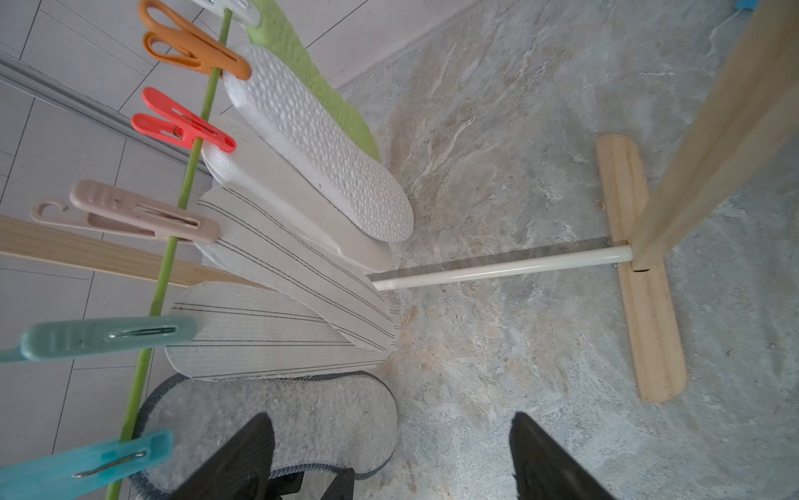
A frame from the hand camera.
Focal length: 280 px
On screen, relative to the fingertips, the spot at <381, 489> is lower.
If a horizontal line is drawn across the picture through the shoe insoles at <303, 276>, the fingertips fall below it.
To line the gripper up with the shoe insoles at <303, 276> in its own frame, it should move 73 millimetres left and 27 millimetres down.
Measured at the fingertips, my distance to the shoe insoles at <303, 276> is 166 millimetres.
